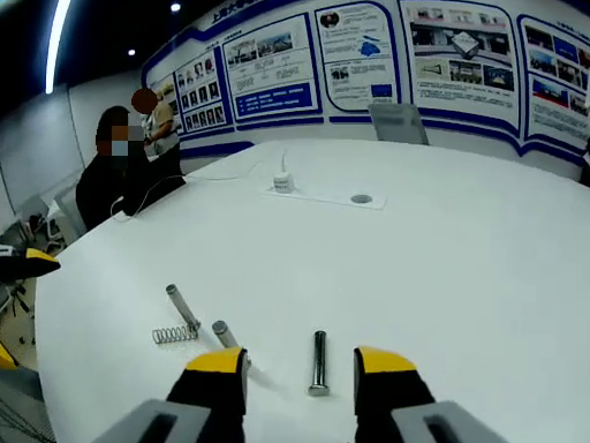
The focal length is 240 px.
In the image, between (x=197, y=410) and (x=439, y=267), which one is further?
(x=439, y=267)

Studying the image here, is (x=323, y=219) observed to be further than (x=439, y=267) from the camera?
Yes

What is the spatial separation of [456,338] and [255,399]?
18.4 cm

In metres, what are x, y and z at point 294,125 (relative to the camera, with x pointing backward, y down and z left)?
(-2.414, -1.016, 0.010)

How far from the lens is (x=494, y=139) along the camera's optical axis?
1.375m

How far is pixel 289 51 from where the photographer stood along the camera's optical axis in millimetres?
1962

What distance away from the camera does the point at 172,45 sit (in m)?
2.635

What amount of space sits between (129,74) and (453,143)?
5.305 metres

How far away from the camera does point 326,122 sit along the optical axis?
2.209 m

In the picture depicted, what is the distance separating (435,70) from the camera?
1404 millimetres

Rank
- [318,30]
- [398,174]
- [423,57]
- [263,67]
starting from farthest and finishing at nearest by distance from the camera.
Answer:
[263,67]
[318,30]
[423,57]
[398,174]

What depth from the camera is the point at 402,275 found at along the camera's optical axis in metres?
0.254

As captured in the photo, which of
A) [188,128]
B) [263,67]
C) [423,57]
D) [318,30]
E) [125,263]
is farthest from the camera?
[188,128]

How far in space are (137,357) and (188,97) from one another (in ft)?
12.225

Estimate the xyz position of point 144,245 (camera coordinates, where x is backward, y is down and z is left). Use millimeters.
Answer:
(-412, 43, 298)

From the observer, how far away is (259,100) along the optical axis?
2463mm

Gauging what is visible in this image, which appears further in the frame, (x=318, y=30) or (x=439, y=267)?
(x=318, y=30)

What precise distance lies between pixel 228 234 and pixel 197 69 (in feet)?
10.894

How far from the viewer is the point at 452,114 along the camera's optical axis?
1514 millimetres

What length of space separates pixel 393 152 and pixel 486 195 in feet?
1.292

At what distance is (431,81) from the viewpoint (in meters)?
1.470

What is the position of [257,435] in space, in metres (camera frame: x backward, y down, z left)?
(-0.123, 0.154, 0.029)

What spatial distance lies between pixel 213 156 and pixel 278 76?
166.1 cm
